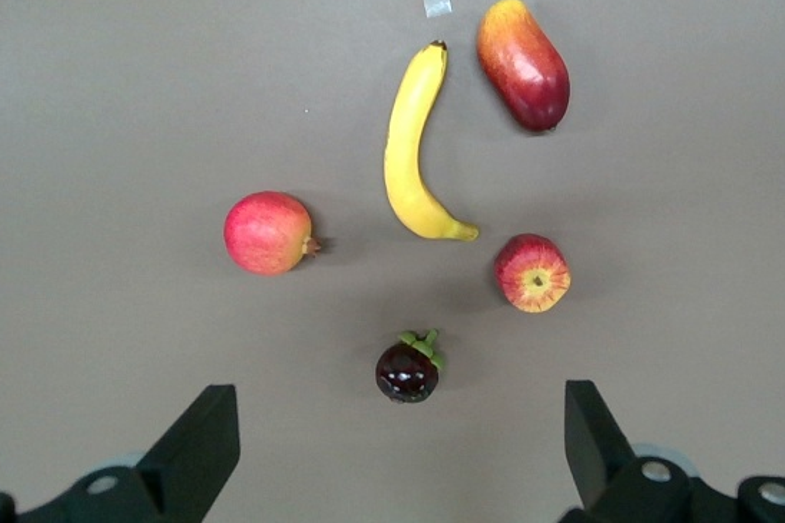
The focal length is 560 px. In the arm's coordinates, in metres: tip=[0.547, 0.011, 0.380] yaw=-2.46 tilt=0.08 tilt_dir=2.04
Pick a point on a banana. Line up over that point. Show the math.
Banana: at (424, 215)
Spot straight below the gripper: (436, 185)
Error right in the picture ≈ -0.010 m
Error up in the picture ≈ -0.023 m
Picture right, in the arm's axes = (cos(yaw), sin(yaw)) = (cos(-2.46), sin(-2.46)) = (-0.777, -0.630)
Picture up, in the arm's axes = (-sin(yaw), cos(yaw)) = (0.630, -0.777)
Move = error right × picture right + error up × picture up = -0.010 × (-0.777, -0.630) + (-0.023) × (0.630, -0.777) = (-0.007, 0.024) m
New position = tip + move = (0.547, 0.011) + (-0.007, 0.024) = (0.540, 0.035) m
Length of the move = √((-0.007)² + 0.024²) = 0.025 m
Lined up to begin with (within 0.02 m)? 0.025 ≥ 0.02, so no
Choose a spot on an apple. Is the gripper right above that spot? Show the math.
Apple: at (529, 265)
Spot straight below the gripper: (436, 185)
Error right in the picture ≈ 0.083 m
Error up in the picture ≈ -0.064 m
Picture right, in the arm's axes = (cos(yaw), sin(yaw)) = (cos(-2.46), sin(-2.46)) = (-0.777, -0.630)
Picture up, in the arm's axes = (-sin(yaw), cos(yaw)) = (0.630, -0.777)
Move = error right × picture right + error up × picture up = 0.083 × (-0.777, -0.630) + (-0.064) × (0.630, -0.777) = (-0.105, -0.003) m
New position = tip + move = (0.547, 0.011) + (-0.105, -0.003) = (0.442, 0.008) m
Length of the move = √((-0.105)² + (-0.003)²) = 0.105 m
Lined up (within 0.02 m)? 0.105 ≥ 0.02, so no
